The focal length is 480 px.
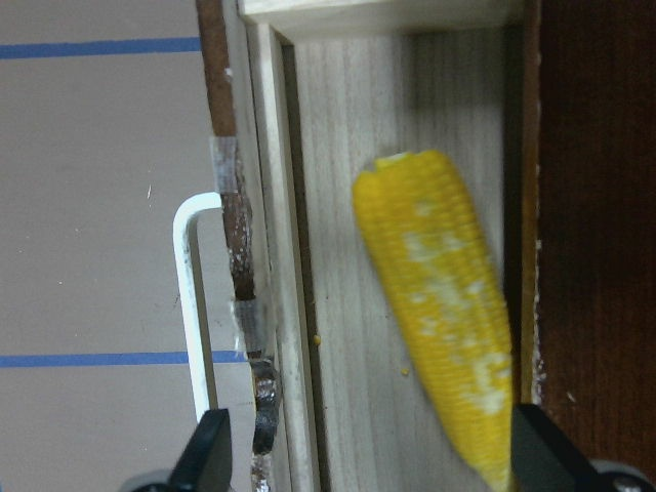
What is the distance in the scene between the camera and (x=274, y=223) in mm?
201

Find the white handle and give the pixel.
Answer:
(189,298)

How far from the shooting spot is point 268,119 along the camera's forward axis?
194 millimetres

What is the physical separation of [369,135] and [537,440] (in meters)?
0.149

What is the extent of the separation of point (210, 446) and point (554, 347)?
0.114 m

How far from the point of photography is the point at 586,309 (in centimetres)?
15.8

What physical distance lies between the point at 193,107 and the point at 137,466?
29.9 cm

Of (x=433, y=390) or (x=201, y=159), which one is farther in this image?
(x=201, y=159)

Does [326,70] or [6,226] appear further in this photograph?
[6,226]

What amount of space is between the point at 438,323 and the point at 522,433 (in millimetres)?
75

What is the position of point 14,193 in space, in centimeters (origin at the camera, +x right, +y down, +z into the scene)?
(-24.4, -4.2, 36.5)

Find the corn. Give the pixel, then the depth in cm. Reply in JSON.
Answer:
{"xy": [441, 306], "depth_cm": 20.8}

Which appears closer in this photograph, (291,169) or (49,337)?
(291,169)

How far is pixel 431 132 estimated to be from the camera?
224 mm

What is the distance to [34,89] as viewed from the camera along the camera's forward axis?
35.3 cm

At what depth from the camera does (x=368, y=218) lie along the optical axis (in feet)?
0.704

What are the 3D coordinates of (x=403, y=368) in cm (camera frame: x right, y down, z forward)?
(3.7, 6.1, 24.1)

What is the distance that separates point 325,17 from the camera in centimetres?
19.3

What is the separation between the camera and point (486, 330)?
0.677 ft
